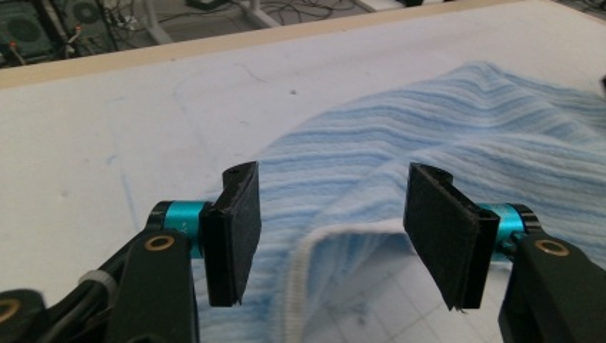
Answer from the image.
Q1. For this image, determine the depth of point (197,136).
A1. 226 millimetres

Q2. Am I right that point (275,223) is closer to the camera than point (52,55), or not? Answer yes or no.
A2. yes

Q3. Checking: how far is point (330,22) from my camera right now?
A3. 392 millimetres

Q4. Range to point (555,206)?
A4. 188 millimetres

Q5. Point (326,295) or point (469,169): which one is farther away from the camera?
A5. point (469,169)

